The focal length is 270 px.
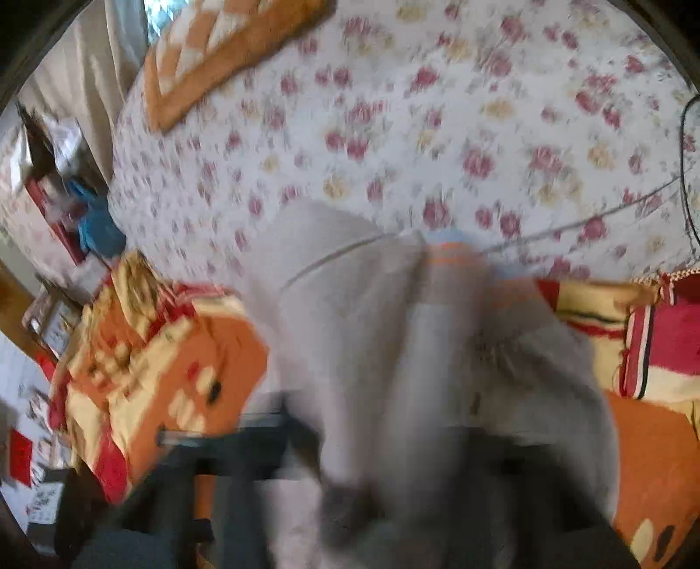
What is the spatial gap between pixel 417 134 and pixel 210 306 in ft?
1.26

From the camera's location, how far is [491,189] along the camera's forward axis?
190 mm

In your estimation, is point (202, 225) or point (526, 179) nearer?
point (526, 179)

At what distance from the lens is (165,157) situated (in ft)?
1.21

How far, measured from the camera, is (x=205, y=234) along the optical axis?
14.91 inches

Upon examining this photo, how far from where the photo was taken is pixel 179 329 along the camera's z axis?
39.7 cm

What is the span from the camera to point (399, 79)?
197 mm

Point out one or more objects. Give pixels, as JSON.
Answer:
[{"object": "garment", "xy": [376, 333]}, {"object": "orange patterned pillow", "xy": [219, 48]}]

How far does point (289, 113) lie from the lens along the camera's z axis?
251 mm

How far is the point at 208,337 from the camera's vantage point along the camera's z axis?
34.9 cm

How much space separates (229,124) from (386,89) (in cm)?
21.9

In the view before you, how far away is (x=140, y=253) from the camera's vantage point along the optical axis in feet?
1.80

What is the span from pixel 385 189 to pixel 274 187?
0.452 ft

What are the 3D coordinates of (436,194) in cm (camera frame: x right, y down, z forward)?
(7.1, -9.1, 21.3)

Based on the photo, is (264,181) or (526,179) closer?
(526,179)

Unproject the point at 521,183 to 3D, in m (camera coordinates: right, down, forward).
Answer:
(0.137, -0.095, 0.176)

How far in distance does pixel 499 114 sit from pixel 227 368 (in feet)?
1.27

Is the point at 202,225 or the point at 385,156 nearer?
the point at 385,156
